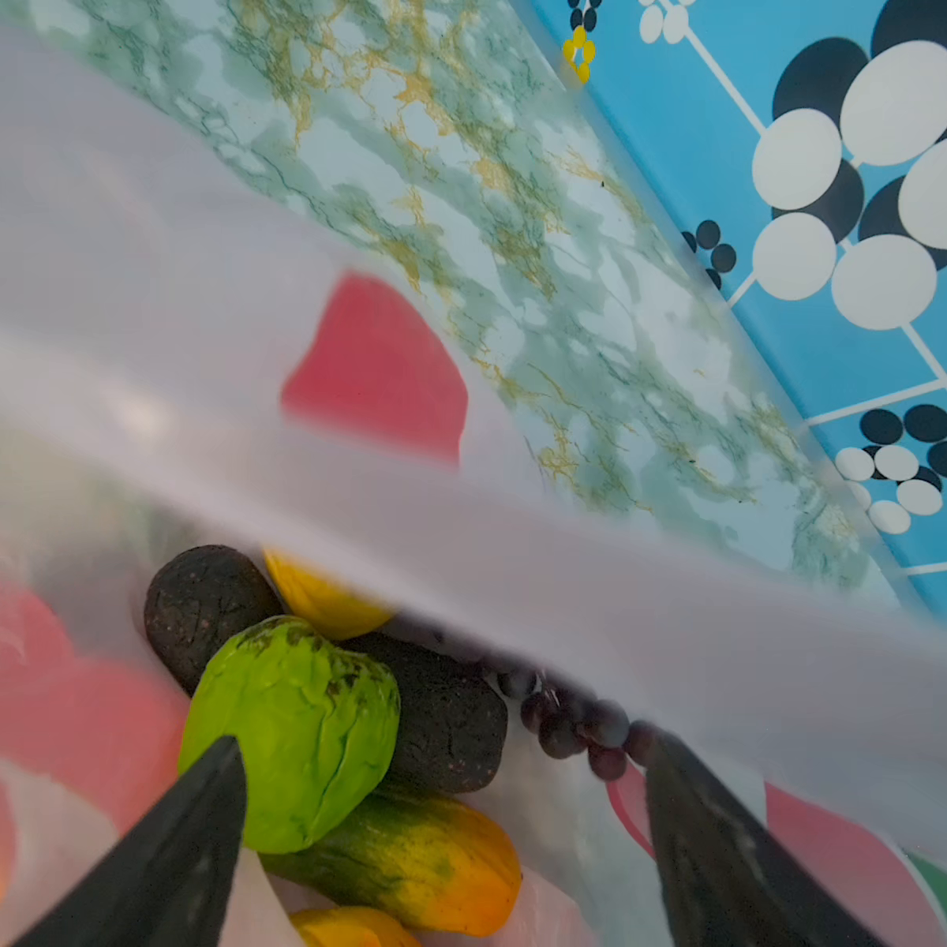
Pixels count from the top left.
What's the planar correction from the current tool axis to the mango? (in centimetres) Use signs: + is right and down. [-1.0, 12.8]
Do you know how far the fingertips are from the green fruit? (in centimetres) 9.5
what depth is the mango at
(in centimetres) 20.0
